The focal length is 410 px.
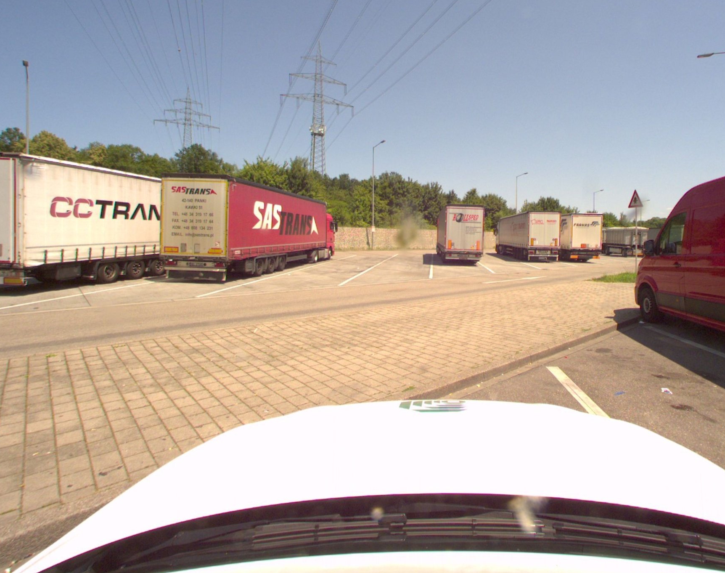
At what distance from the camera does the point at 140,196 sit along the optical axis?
57.1 feet

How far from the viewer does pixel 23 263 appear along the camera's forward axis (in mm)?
13273

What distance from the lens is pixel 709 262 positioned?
5.28 metres

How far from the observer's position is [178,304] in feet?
38.0

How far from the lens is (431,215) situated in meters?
57.9

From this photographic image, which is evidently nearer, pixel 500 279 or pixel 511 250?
pixel 500 279

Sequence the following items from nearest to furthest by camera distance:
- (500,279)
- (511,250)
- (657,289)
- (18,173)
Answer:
(657,289) < (18,173) < (500,279) < (511,250)

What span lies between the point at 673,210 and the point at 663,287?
140cm

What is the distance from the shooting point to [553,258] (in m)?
30.0

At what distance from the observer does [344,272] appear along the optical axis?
21070 mm

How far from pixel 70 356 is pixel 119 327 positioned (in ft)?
9.58

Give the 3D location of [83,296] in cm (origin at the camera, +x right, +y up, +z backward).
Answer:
(-801, -21, -1351)

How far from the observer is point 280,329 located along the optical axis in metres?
7.10

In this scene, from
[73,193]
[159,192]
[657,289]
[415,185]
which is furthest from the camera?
[415,185]

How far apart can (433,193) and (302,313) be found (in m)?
52.9

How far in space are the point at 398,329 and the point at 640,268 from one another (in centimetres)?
525

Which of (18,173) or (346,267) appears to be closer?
(18,173)

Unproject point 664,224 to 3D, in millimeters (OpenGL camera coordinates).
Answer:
(5545, 1103, -6651)

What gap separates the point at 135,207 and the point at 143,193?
0.74m

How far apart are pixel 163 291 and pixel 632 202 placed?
17937 millimetres

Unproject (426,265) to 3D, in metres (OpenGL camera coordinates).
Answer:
(4.33, 1.40, -26.68)

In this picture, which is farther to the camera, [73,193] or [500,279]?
[500,279]

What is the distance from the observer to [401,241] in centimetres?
5173
